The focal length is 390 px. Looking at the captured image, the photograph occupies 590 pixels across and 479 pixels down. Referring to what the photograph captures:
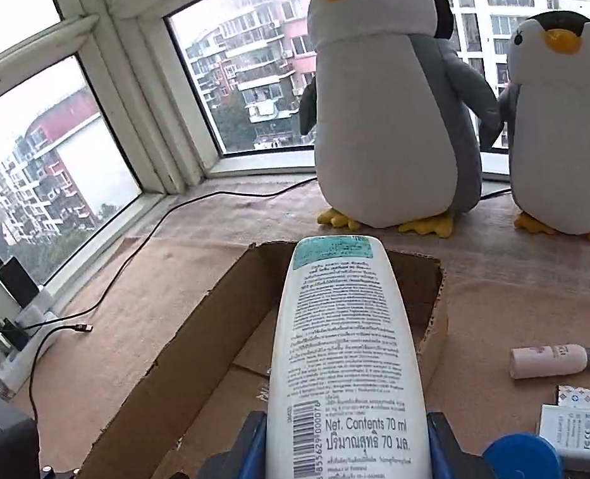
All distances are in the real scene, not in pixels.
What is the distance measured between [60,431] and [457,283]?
0.415 metres

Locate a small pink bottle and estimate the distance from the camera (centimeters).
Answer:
[554,360], 20.1 centimeters

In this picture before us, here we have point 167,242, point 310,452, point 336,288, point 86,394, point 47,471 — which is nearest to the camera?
point 310,452

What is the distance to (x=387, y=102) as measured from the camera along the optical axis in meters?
0.331

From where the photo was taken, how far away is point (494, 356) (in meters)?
0.238

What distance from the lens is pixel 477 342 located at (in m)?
0.253

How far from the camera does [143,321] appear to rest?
411 millimetres

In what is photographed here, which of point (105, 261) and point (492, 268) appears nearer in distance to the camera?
point (492, 268)

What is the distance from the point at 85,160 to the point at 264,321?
481mm

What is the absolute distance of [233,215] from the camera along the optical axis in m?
0.550

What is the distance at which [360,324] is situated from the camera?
4.41 inches

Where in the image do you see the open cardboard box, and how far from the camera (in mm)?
(178, 387), 266 mm

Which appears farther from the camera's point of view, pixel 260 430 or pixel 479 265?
pixel 479 265

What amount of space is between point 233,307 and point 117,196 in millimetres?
461

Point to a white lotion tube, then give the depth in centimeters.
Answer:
(349, 375), 10.0 centimeters

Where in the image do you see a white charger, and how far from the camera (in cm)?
[574, 431], 15.5 cm

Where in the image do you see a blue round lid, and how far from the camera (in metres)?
(523, 466), 0.149 metres

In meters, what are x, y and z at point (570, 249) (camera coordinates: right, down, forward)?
(0.251, -0.002, 0.297)

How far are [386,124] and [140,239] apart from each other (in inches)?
16.79

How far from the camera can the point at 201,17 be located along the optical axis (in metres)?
0.538

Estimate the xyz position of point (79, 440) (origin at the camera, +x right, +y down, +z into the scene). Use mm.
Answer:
(-216, 177, 298)

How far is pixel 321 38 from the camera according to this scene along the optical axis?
0.339 metres
